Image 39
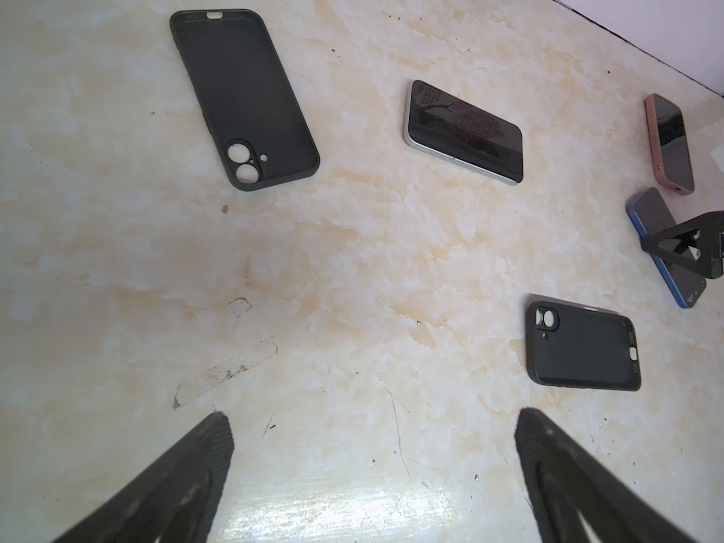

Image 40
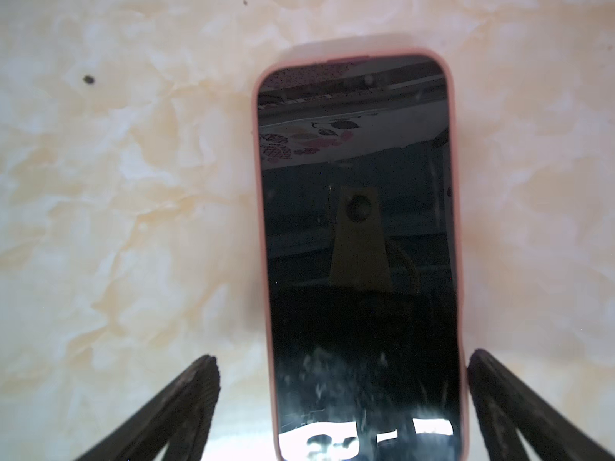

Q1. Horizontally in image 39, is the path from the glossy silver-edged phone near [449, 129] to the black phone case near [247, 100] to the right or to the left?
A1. left

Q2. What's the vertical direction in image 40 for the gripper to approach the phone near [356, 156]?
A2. up

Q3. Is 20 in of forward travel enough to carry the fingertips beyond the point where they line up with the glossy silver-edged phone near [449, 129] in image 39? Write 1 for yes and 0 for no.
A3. 1

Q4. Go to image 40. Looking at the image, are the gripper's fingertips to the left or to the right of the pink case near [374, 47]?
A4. left

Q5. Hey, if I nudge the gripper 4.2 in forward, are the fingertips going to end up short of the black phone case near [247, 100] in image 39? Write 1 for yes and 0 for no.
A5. 1

